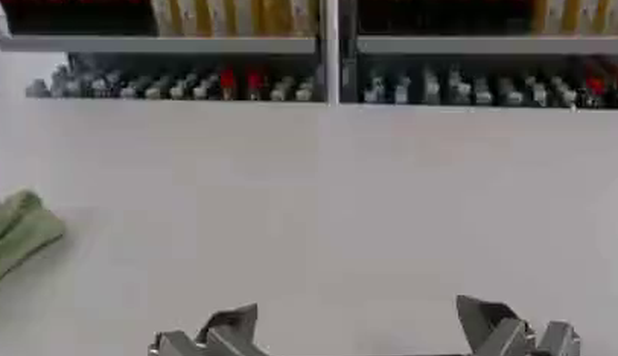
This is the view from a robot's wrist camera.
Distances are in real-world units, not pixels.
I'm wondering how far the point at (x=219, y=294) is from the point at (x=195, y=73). 134.4 centimeters
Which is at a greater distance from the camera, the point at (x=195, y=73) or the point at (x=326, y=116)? The point at (x=195, y=73)
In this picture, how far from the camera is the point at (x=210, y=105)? 66.2 centimeters
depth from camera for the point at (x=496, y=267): 33.6 centimeters
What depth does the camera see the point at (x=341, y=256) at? 35.7 centimeters
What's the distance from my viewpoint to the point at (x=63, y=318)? 31.4 centimeters
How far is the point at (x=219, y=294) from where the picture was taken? 32.8 centimeters
